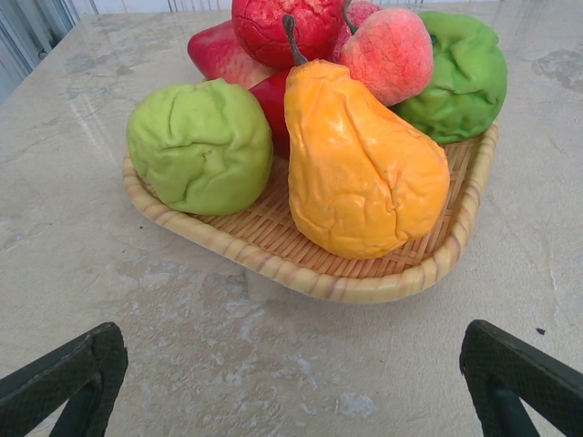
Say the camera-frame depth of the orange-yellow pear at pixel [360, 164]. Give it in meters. 0.134 m.
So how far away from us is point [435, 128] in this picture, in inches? 7.5 in.
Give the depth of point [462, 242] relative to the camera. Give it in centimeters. 15.9 cm.
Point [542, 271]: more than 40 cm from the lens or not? No.
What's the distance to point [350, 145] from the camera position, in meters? 0.134 m.
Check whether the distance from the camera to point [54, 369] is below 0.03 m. No.
